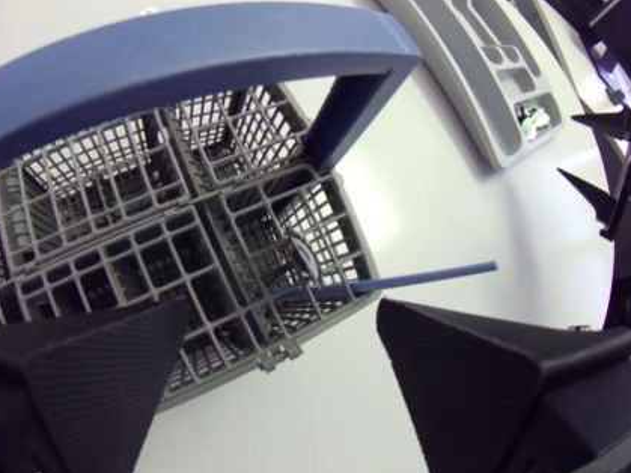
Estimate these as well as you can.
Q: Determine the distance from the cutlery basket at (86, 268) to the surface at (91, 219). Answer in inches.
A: Approximately 0.8 in
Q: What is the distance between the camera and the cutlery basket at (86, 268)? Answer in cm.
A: Approximately 11.3 cm
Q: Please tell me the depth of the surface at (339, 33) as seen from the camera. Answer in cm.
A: Approximately 6.3 cm
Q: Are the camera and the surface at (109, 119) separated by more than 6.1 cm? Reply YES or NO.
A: NO
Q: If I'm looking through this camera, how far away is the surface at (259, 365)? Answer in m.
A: Approximately 0.132 m
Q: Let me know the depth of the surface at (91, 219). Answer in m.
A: Approximately 0.119 m
